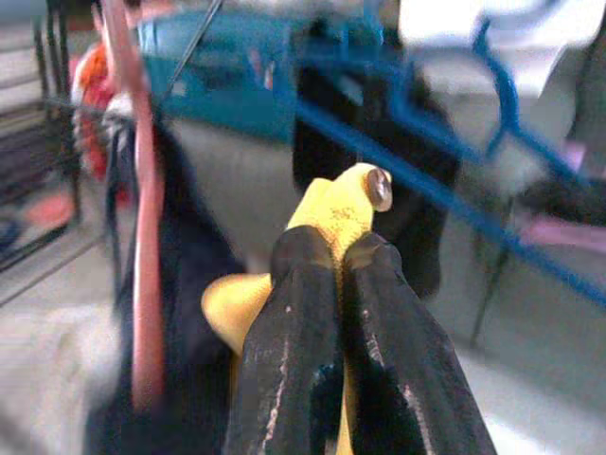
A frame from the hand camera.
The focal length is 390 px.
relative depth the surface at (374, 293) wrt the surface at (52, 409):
-760mm
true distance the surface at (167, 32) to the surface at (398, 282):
925mm
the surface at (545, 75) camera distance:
796mm
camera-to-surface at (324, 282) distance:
71mm
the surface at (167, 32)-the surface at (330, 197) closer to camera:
the surface at (330, 197)
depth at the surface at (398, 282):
72mm
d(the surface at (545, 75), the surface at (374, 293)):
939mm
